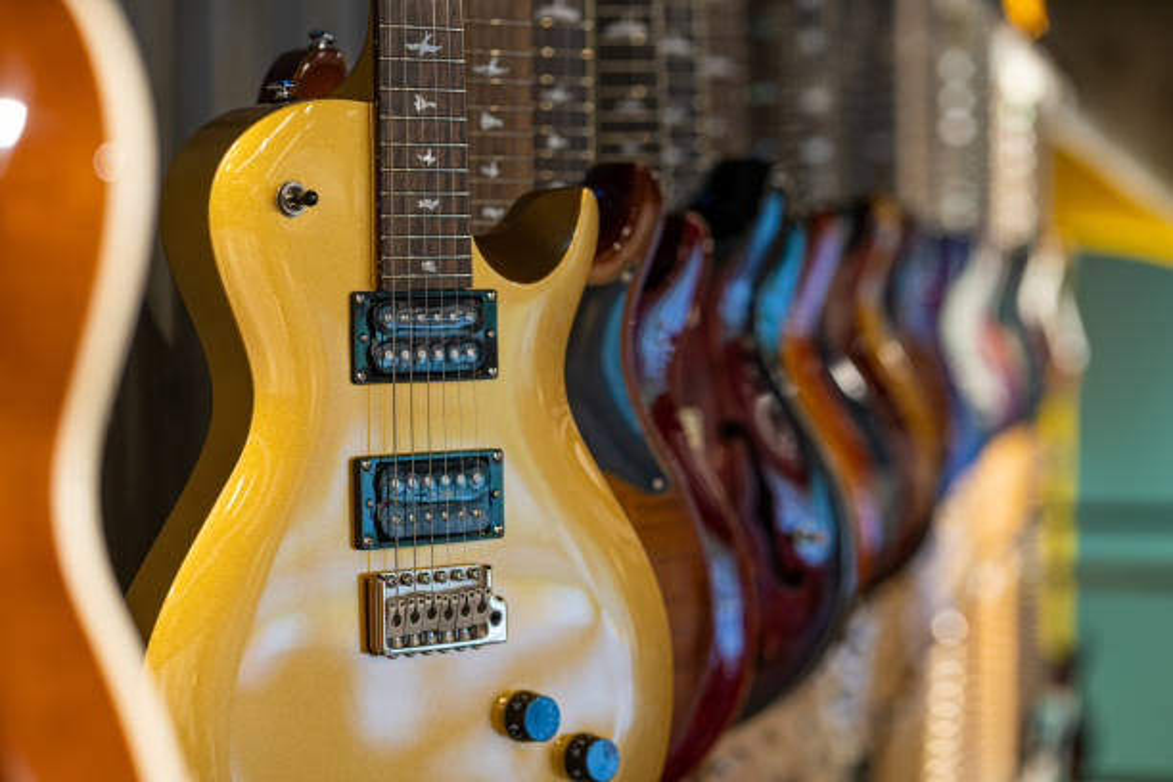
Seen from the camera, which is farther off, the bridge pickup at (428, 499) or the flame maple guitar body at (765, 447)?
Answer:
the flame maple guitar body
What's the overall length of the bridge pickup at (428, 499)?
Answer:
0.3 ft
Determine the length of the flame maple guitar body at (765, 447).
Answer:
1.3 ft
